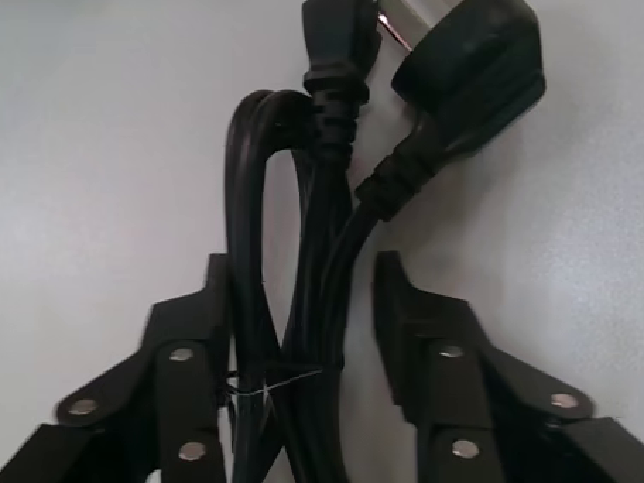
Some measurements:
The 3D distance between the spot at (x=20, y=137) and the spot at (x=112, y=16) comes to 5.5cm.
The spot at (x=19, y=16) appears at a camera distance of 21.5cm.
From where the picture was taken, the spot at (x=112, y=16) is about 21.1cm away.
